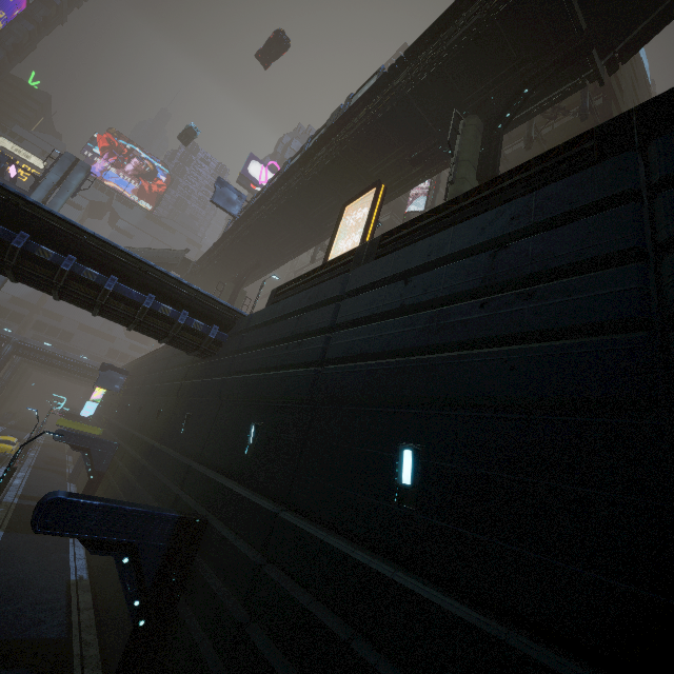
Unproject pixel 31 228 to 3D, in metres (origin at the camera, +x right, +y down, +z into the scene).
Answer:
(-9.94, -3.54, 10.95)

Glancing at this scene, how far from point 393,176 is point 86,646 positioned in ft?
78.0

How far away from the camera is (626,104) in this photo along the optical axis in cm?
2277

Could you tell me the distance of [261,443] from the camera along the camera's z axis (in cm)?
896

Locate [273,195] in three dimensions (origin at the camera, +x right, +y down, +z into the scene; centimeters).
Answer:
(-467, -1038, 2470)

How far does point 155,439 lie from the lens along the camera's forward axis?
59.2ft

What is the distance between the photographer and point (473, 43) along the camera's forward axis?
1305 centimetres

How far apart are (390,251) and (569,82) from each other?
12.1m

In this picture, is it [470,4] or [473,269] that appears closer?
[473,269]

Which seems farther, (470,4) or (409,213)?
(409,213)

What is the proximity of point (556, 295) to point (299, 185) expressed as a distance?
20.7 m

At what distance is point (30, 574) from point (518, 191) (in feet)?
70.4

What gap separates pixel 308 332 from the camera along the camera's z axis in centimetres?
937

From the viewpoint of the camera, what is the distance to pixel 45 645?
10.2 metres

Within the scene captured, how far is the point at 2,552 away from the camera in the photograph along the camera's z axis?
14781 mm

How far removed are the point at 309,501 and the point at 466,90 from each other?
1714cm

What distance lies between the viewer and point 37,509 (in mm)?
6816

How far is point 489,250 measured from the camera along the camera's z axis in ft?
19.4

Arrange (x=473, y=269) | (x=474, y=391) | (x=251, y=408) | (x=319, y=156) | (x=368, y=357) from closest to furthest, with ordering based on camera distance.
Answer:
1. (x=474, y=391)
2. (x=473, y=269)
3. (x=368, y=357)
4. (x=251, y=408)
5. (x=319, y=156)

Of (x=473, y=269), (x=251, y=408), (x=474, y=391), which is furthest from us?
(x=251, y=408)

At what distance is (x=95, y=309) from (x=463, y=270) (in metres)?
13.2

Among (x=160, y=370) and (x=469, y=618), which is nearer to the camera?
(x=469, y=618)

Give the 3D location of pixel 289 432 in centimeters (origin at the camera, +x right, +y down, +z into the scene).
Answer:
(-117, 232, 822)
